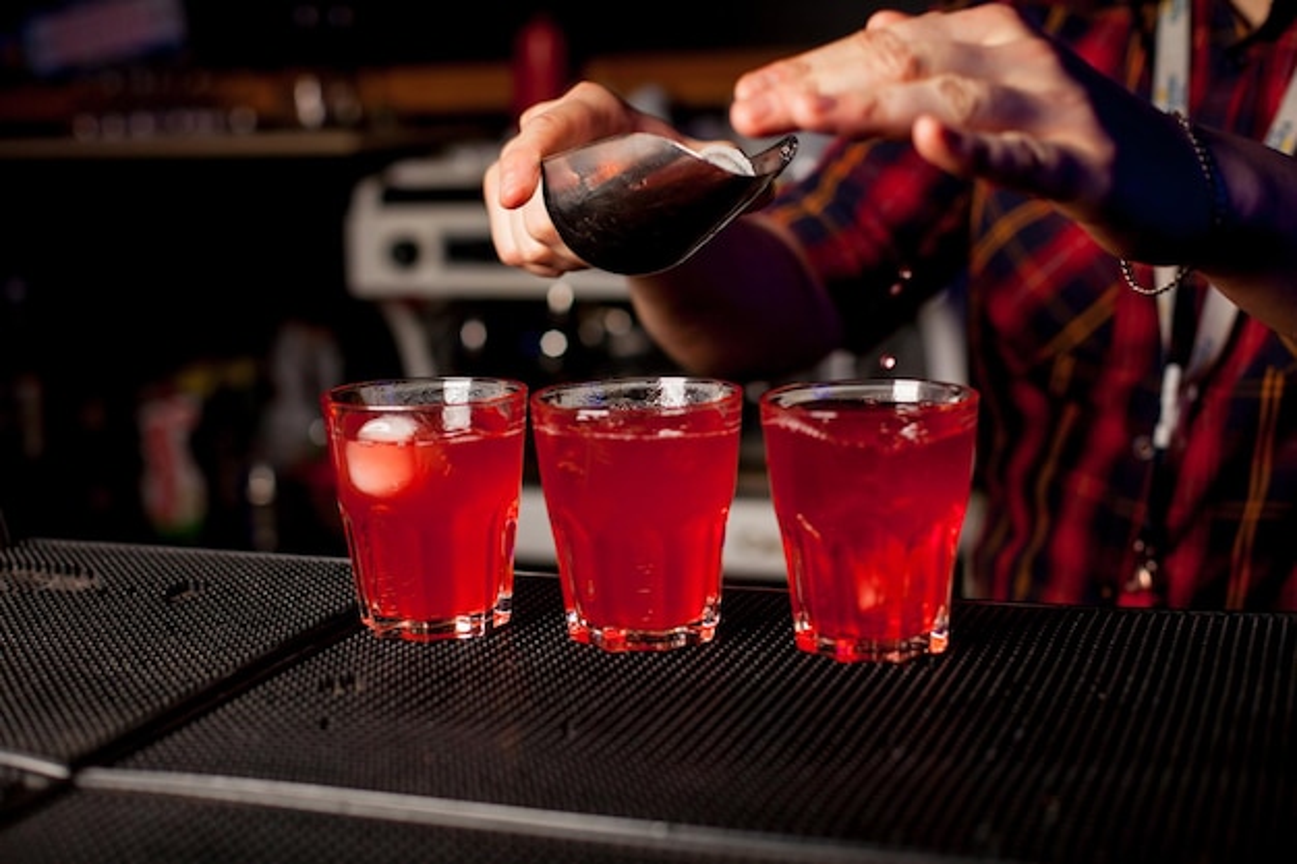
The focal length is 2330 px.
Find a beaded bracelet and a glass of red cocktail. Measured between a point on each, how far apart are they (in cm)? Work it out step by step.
Beaded bracelet: at (1217, 208), depth ≈ 92.4 cm
Glass of red cocktail: at (871, 510), depth ≈ 92.5 cm
Difference in the image plane ≈ 18.2 cm
Depth difference = 92.5 - 92.4 = 0.1 cm
Distance = √(difference in the image plane² + depth difference²) = √(18.2² + 0.1²) = 18.2 cm
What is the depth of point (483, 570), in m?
0.979
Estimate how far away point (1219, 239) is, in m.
0.938
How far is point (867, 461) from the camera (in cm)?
91.8
